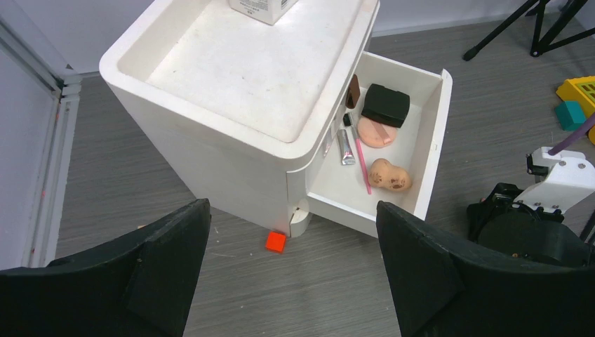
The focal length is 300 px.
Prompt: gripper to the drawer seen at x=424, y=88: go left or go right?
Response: right

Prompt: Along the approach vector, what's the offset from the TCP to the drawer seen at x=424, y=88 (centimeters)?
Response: 29.7 centimeters

